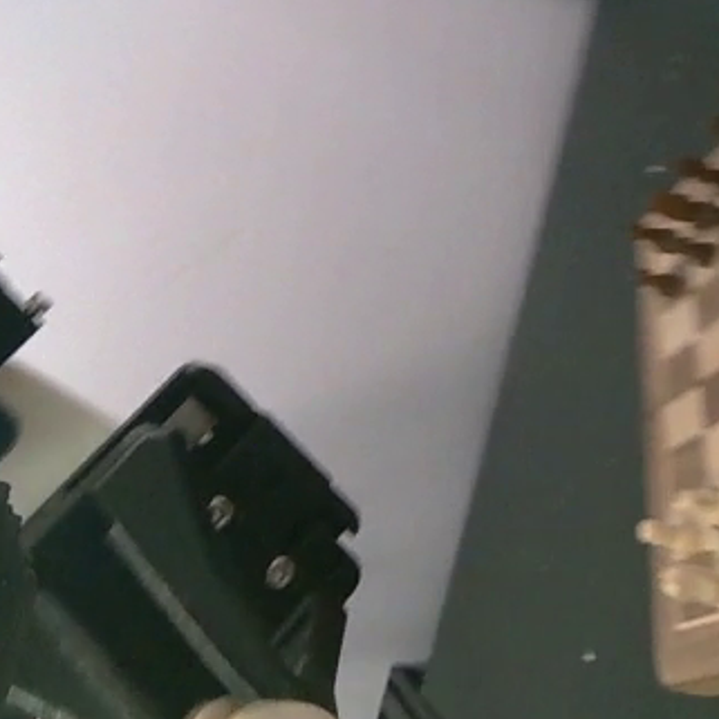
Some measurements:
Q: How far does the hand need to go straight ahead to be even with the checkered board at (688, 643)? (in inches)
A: 8.6 in
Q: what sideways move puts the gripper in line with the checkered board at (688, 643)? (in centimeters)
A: 12.6 cm to the right
